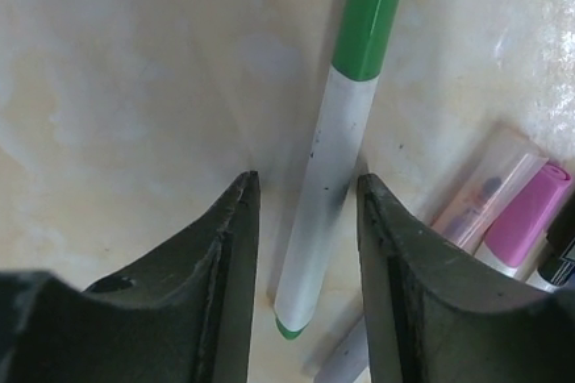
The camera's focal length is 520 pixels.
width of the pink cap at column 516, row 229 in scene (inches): 0.4
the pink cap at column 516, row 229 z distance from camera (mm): 144
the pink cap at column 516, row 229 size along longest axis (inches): 1.2
